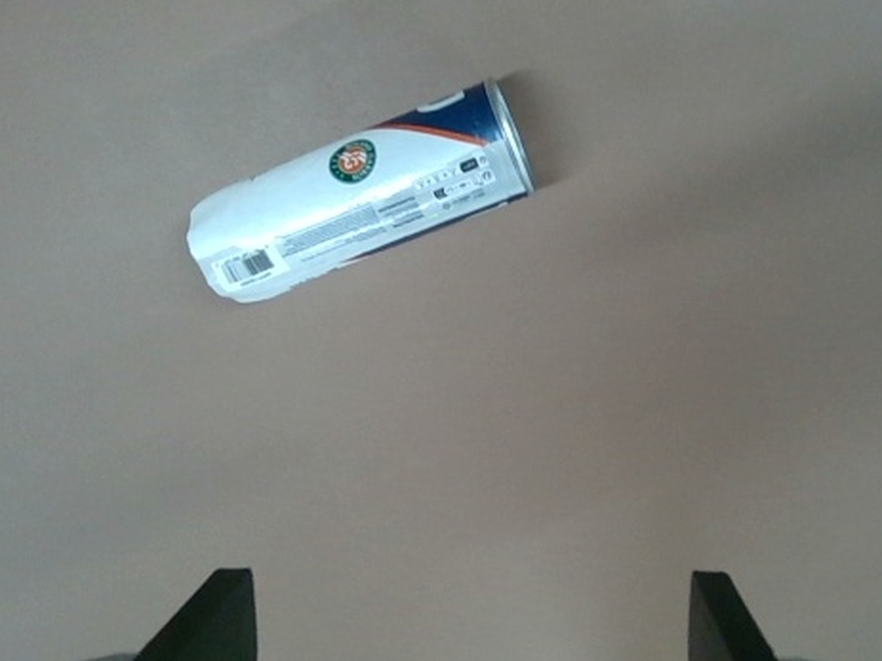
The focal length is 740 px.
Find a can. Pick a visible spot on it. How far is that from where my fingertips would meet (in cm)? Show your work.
Where the fingertips would meet: pixel (472, 611), depth ≈ 16.4 cm
Can: pixel (446, 160), depth ≈ 42.5 cm
Ahead = object depth − fingertip depth = 42.5 − 16.4 = 26.1 cm
Right of the fingertips ≈ -3.1 cm
Down from the fingertips ≈ -16.1 cm
Distance = √(ahead² + right² + down²) = √(26.1² + (-3.1)² + (-16.1)²) = 30.8 cm
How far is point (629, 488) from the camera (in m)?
0.574
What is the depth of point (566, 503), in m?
0.578
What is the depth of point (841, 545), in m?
0.591
